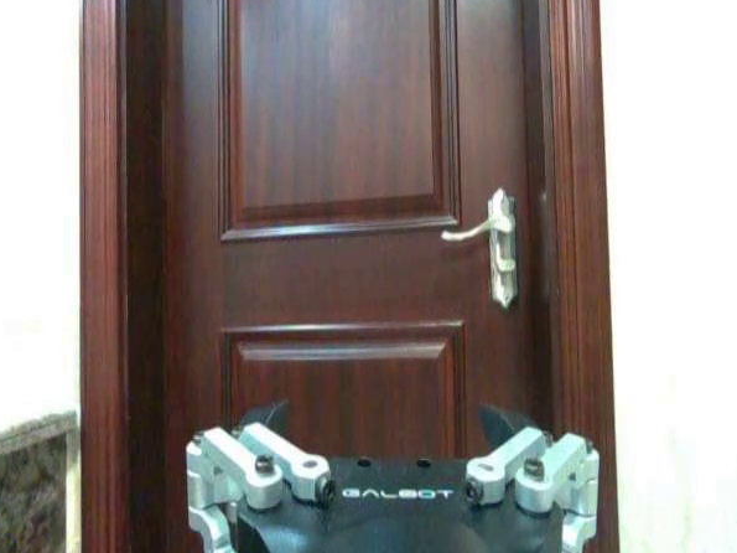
Input: Work out how far pixel (201,370) is from the camera's viewpoint. Use centimeters. Return JSON.
Output: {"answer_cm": 73.7}
Input: What distance separates pixel (522,146) from the camera (centimeters)? Return JSON.
Output: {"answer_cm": 67.5}
Input: What's the depth to pixel (149,490) (centimeters)? Return JSON.
Output: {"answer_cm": 68.9}
